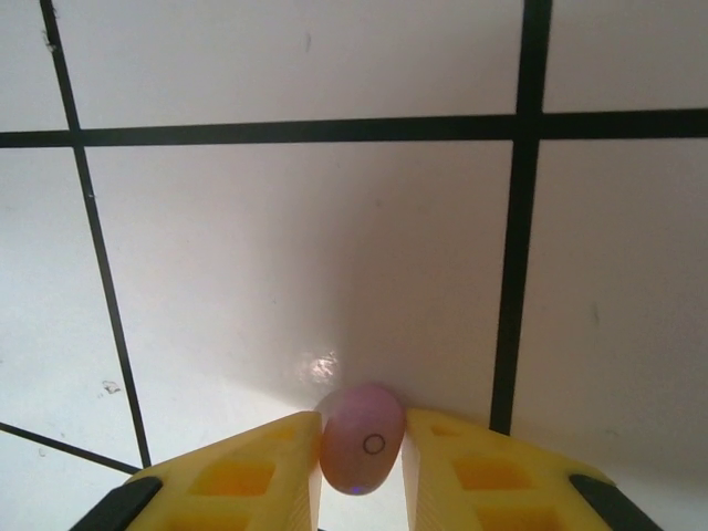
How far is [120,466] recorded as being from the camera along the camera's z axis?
138 millimetres

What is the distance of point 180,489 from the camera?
0.199 ft

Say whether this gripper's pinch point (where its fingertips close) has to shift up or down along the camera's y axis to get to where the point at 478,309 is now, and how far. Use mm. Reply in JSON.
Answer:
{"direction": "up", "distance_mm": 27}

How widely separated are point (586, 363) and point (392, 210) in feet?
0.141

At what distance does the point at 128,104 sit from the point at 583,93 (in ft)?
0.291

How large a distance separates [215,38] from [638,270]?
0.277ft

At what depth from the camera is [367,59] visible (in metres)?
0.073

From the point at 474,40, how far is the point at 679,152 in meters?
0.034

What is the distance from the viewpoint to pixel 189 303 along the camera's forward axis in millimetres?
105

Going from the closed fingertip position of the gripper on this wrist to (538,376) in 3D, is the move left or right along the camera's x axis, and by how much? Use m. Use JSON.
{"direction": "right", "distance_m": 0.031}

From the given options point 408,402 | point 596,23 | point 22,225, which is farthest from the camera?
point 22,225

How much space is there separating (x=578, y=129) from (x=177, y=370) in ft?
0.345

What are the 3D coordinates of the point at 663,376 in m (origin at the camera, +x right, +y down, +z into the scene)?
(0.051, 0.017, 0.071)

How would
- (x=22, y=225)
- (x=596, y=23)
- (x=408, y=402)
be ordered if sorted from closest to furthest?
1. (x=596, y=23)
2. (x=408, y=402)
3. (x=22, y=225)

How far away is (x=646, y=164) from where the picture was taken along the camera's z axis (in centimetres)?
6.3

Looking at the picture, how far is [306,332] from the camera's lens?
0.095m

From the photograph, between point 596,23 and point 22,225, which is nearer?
point 596,23

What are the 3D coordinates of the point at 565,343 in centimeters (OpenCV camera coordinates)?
(3.7, 1.3, 7.5)

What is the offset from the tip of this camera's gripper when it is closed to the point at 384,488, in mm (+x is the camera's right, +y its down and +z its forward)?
(5, 16, 7)

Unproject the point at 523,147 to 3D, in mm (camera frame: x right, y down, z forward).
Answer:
(27, -19, 68)

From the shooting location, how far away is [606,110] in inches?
2.47

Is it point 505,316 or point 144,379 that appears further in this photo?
point 144,379

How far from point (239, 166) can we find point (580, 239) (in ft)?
0.211

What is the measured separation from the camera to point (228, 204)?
0.092 metres

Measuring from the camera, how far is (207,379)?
0.111 m

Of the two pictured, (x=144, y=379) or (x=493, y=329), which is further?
(x=144, y=379)

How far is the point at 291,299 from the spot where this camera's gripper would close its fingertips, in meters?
0.032
